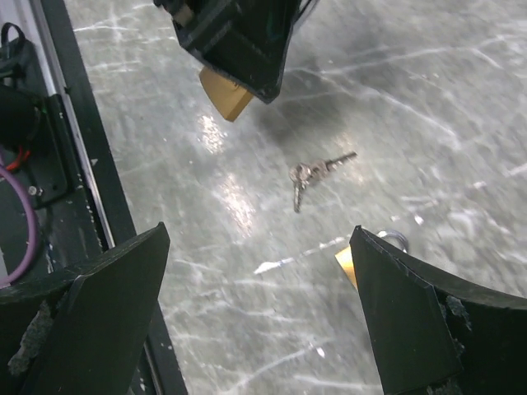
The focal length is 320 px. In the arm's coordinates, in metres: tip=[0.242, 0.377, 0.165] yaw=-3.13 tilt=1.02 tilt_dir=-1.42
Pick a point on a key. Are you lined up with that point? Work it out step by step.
Key: at (299, 173)
Where the gripper would land if lowered straight down: (300, 236)
Error right in the image ≈ 0.000 m
Error up in the image ≈ 0.058 m
Image right, in the arm's axes = (cos(yaw), sin(yaw)) = (cos(-3.13), sin(-3.13)) = (-1.000, -0.012)
Image up, in the arm's axes = (-sin(yaw), cos(yaw)) = (0.012, -1.000)
Move = error right * image right + error up * image up = 0.000 * (-1.000, -0.012) + 0.058 * (0.012, -1.000) = (0.001, -0.058) m
New position = tip + move = (0.242, 0.377) + (0.001, -0.058) = (0.243, 0.319) m
Distance to move = sqrt(0.001^2 + (-0.058)^2) = 0.058 m
Lined up (within 0.02 m)? 0.058 >= 0.02, so no
